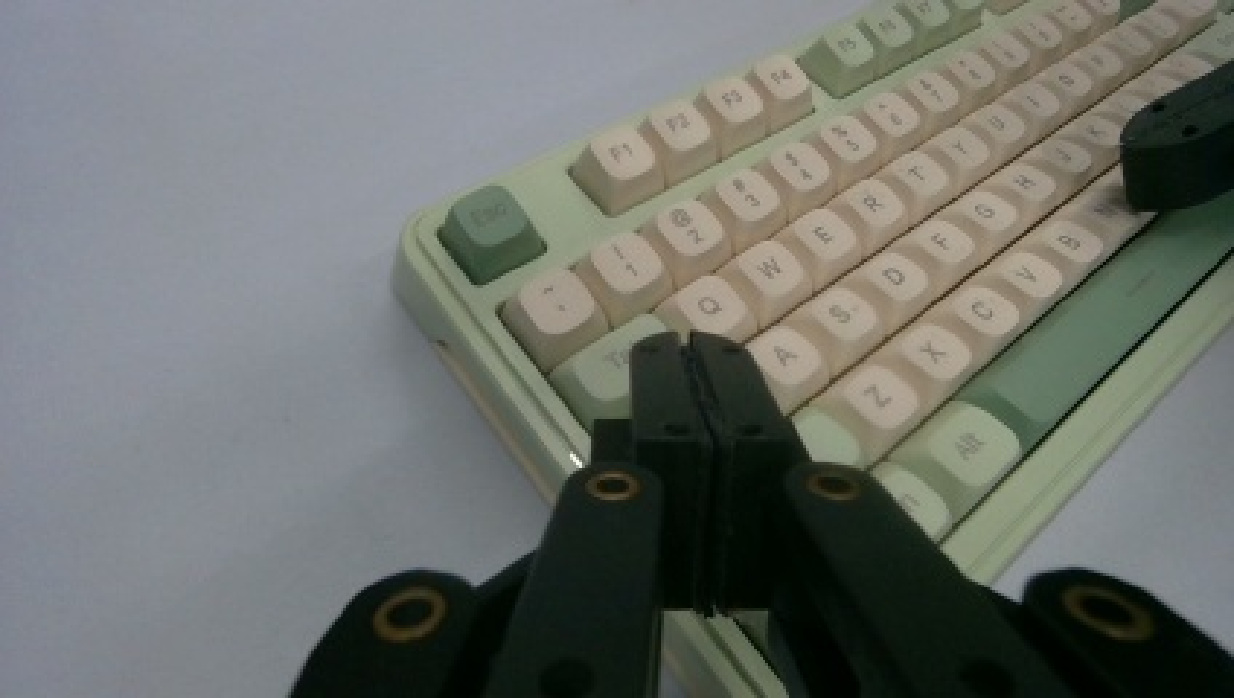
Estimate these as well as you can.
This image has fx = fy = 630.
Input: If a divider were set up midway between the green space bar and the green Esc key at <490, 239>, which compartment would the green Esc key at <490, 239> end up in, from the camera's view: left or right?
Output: Left
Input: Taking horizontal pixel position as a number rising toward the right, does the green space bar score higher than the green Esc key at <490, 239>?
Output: Yes
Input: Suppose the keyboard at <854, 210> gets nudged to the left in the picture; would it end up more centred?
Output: Yes
